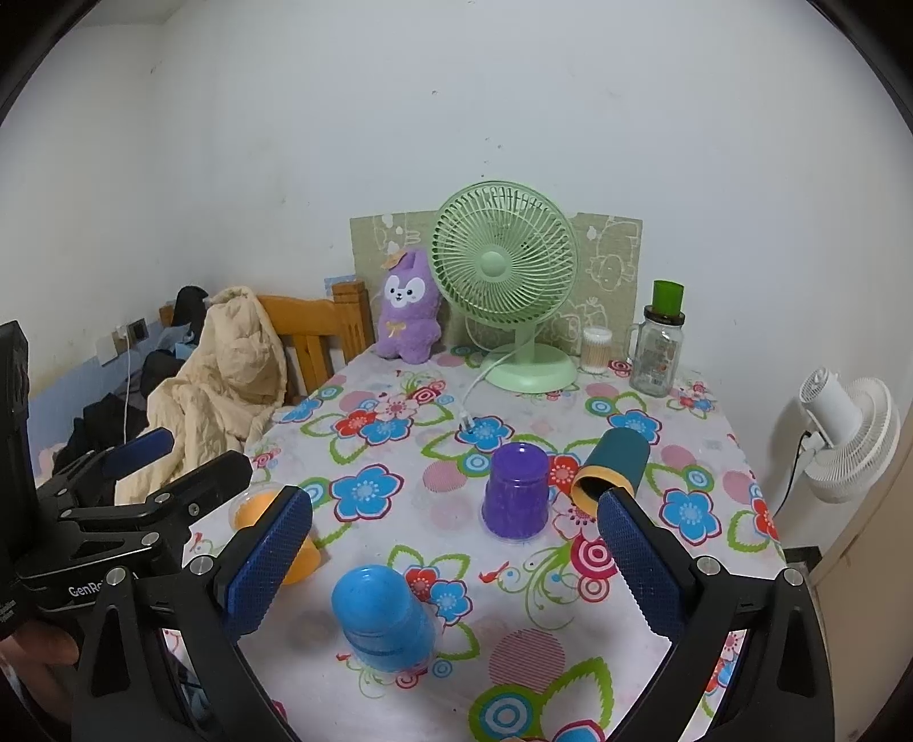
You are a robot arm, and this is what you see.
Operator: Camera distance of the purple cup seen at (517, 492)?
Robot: 28.9 centimeters.
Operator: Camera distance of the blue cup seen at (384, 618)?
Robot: 17.9 centimeters.
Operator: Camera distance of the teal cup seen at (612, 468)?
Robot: 31.3 centimeters.
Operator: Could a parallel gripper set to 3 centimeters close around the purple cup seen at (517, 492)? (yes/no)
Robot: No.
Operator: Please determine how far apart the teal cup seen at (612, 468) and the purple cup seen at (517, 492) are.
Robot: 10.4 centimeters.
